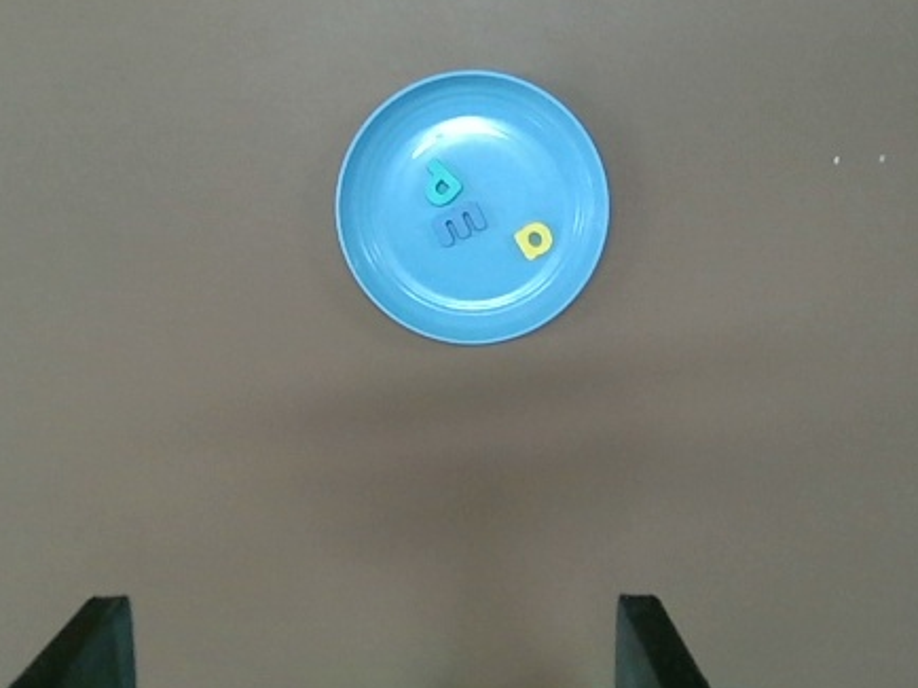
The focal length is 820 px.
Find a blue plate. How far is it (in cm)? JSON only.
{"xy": [472, 178], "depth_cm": 60.7}
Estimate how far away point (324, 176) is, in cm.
61.8
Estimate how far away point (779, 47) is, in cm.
58.1
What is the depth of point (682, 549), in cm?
65.7
